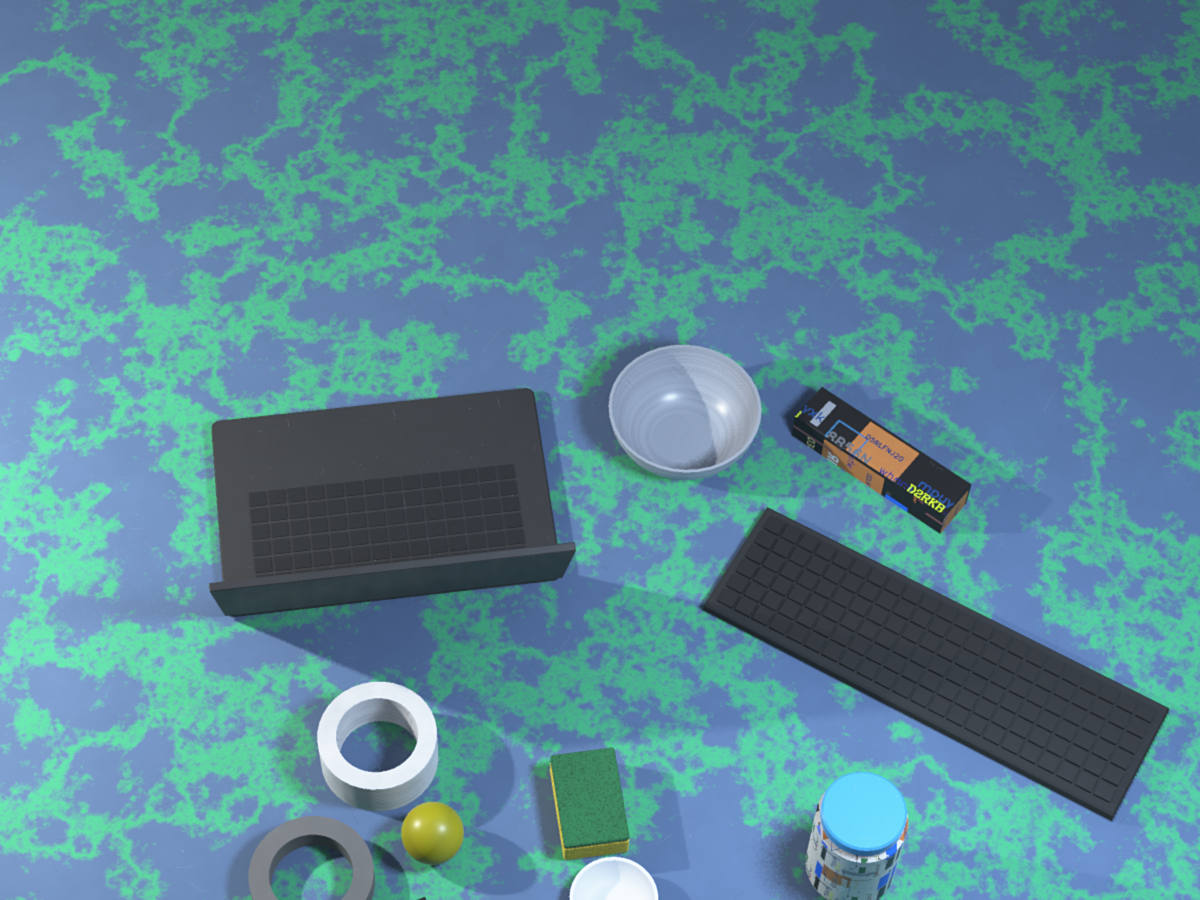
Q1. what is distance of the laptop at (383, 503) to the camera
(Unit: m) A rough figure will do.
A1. 2.6 m

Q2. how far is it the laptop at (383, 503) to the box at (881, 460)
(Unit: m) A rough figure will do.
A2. 0.5 m

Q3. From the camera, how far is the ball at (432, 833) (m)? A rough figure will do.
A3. 2.3 m

